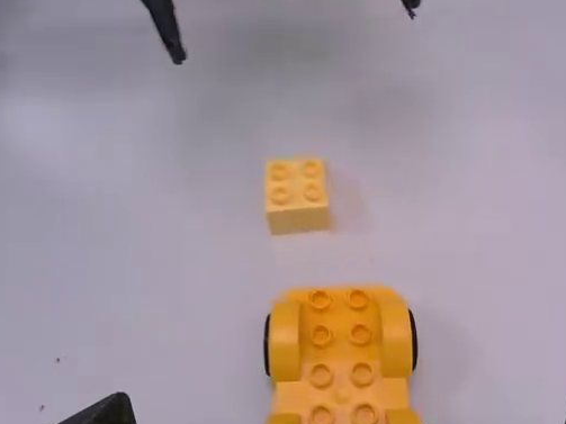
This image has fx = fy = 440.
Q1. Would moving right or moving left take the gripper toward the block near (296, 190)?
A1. Left.

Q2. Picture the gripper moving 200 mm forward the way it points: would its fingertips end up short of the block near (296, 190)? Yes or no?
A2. No.

